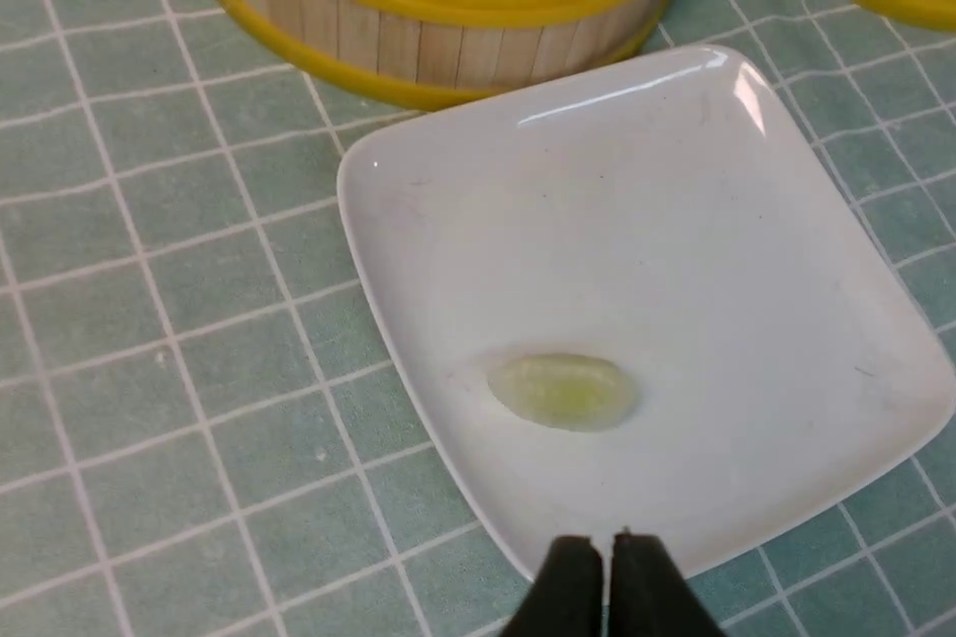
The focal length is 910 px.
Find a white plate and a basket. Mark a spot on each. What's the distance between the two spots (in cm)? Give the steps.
White plate: at (600, 215), depth ≈ 43.9 cm
Basket: at (425, 54), depth ≈ 40.9 cm
Offset across the image ≈ 10.3 cm
Depth offset = 43.9 − 40.9 = 3.0 cm
Total distance = √(offset across the image² + depth offset²) = √(10.3² + 3.0²) = 10.7 cm
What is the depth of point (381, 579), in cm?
35.4
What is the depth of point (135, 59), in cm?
41.3
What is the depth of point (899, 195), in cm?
49.5
